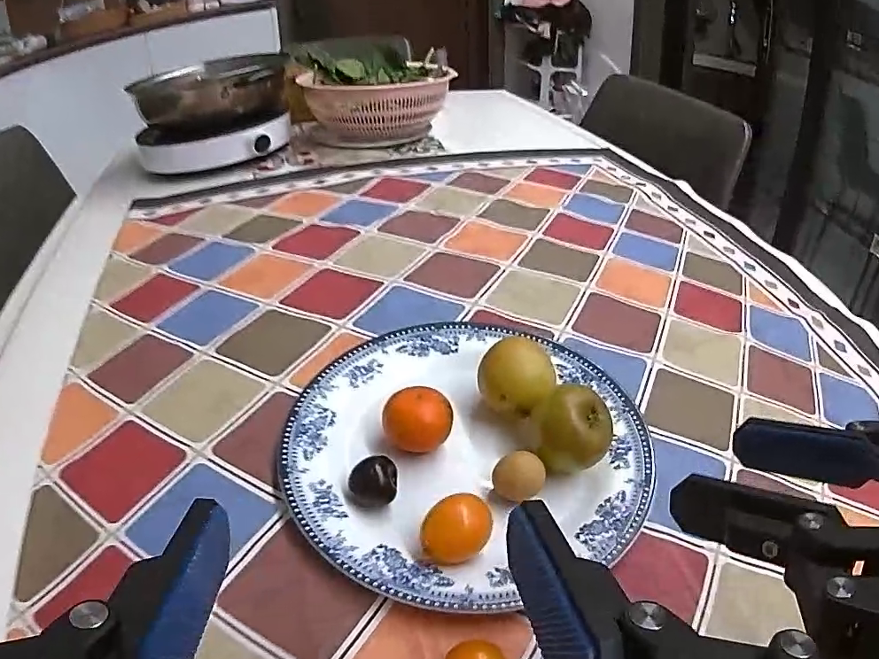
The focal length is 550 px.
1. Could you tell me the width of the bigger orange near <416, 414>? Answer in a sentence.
The width across the bigger orange near <416, 414> works out to 3.9 centimetres.
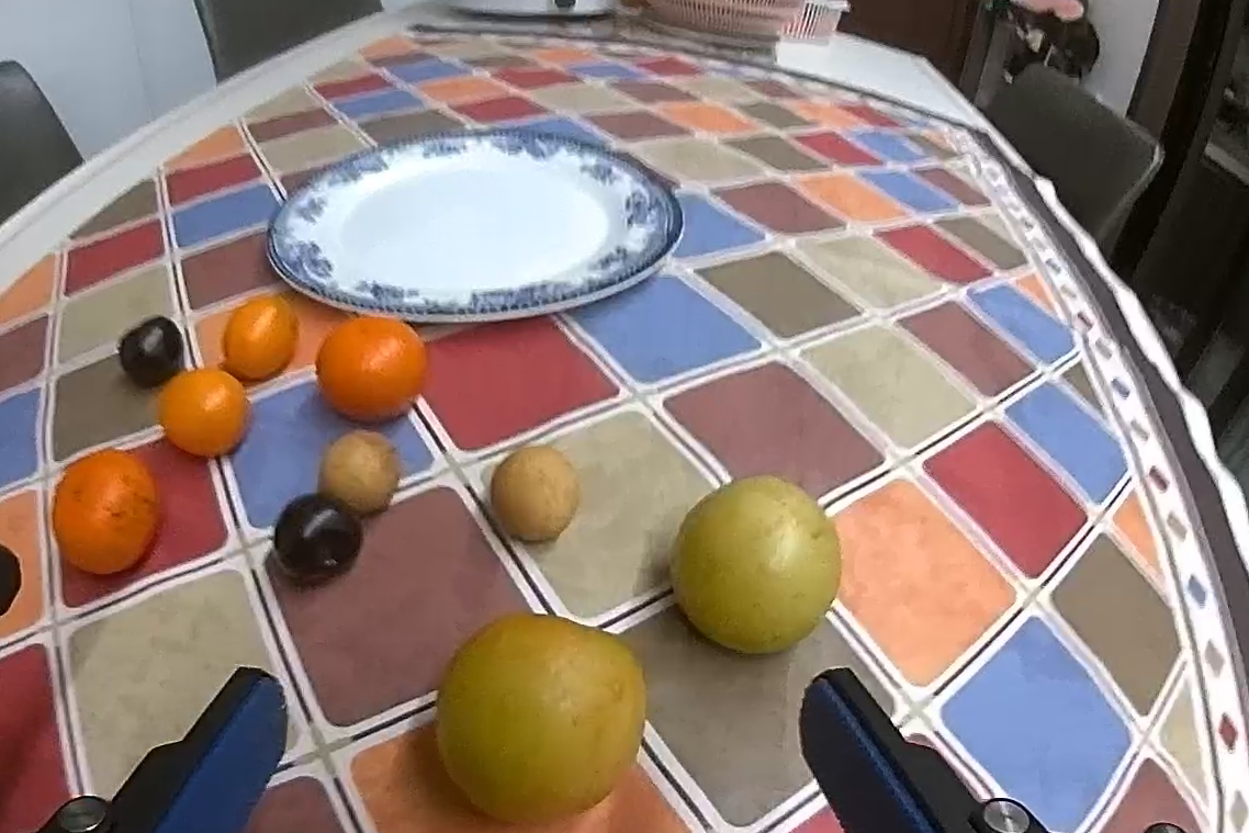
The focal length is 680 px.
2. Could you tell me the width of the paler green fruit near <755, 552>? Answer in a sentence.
The width across the paler green fruit near <755, 552> works out to 4.5 centimetres.
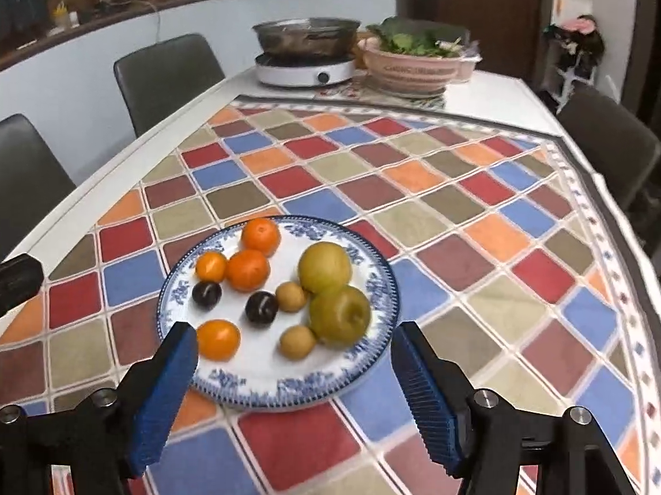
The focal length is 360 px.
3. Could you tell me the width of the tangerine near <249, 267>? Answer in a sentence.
The width across the tangerine near <249, 267> works out to 3.9 centimetres.
